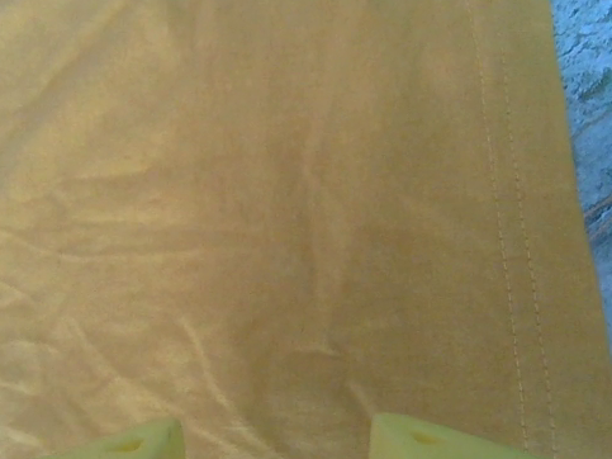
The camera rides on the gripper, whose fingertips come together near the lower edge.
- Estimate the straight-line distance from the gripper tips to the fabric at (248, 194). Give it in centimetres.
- About 8.7 cm from the fabric at (248, 194).
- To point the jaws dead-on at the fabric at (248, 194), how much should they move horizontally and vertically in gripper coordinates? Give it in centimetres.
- Go 0.8 cm to the left and 2.0 cm up.
